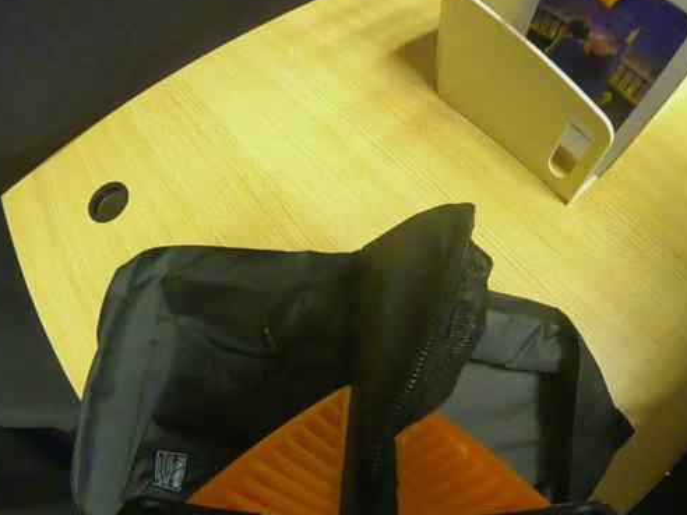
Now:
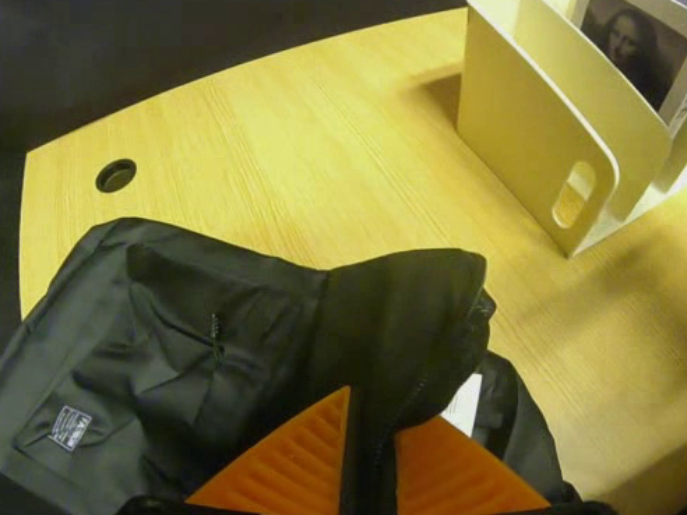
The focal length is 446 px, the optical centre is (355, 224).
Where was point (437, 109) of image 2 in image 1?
[414, 74]
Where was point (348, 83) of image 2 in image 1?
[315, 59]
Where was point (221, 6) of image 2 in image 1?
[171, 4]
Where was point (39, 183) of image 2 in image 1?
[27, 225]
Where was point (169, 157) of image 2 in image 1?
[157, 169]
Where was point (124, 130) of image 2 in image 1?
[100, 150]
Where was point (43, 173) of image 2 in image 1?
[28, 214]
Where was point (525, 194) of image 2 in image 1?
[518, 149]
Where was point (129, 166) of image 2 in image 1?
[118, 189]
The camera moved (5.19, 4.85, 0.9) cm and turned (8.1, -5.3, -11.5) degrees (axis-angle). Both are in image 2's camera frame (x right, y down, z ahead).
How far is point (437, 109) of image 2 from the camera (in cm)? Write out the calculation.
Same point in image 1: (414, 74)
Lens distortion: too large to triangulate
Estimated depth ~ 53.9 cm
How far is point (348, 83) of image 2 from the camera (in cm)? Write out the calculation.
Same point in image 1: (315, 59)
Lens distortion: too large to triangulate
Estimated depth ~ 57.8 cm
